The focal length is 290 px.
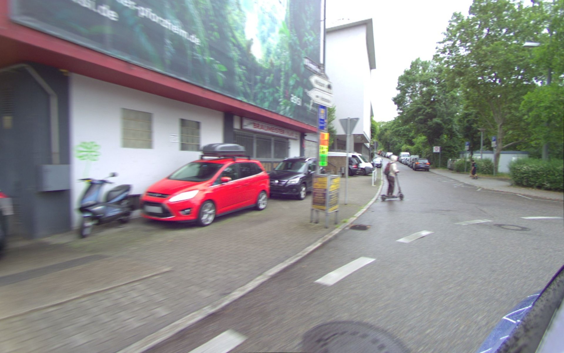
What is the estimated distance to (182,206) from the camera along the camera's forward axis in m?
6.64

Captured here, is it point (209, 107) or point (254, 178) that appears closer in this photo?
point (254, 178)

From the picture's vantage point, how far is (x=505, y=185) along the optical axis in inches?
753

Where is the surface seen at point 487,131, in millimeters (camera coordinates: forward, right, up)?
(29358, 21085, 4009)

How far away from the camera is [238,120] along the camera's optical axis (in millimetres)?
12170

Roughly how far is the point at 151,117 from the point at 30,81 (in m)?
2.89

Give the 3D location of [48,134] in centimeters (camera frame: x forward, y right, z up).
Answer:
(587, -462, 74)

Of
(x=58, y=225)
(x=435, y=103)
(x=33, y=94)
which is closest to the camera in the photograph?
(x=33, y=94)

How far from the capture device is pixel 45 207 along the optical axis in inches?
230

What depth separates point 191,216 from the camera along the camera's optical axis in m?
6.71

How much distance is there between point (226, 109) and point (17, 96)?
19.4ft

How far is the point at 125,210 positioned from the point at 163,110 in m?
3.15

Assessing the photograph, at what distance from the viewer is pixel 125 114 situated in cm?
768

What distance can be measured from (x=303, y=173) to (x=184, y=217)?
646 centimetres

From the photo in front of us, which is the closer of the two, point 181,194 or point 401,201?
point 181,194

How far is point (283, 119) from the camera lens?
44.7 feet

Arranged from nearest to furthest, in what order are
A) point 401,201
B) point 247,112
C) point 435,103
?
point 247,112 → point 401,201 → point 435,103

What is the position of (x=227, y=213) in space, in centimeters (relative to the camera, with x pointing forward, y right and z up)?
(789, -137, -105)

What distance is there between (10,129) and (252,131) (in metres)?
8.56

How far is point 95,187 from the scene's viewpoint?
6.17 metres

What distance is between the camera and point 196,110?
32.4 ft

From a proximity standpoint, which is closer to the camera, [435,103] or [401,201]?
[401,201]

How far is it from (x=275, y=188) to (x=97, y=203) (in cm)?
673
